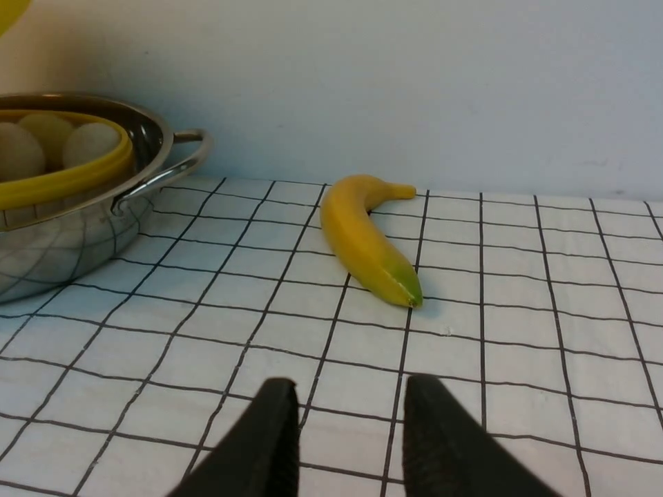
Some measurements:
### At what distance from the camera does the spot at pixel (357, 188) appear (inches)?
20.1 inches from the camera.

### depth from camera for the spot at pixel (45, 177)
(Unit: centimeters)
That's 38.6 centimeters.

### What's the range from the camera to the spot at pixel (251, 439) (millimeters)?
Around 90 millimeters.

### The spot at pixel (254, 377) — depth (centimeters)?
It's about 37.0 centimeters away.

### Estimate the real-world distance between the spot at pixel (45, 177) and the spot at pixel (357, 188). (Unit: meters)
About 0.233 meters, straight-line.

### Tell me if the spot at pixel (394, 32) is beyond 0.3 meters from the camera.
Yes.

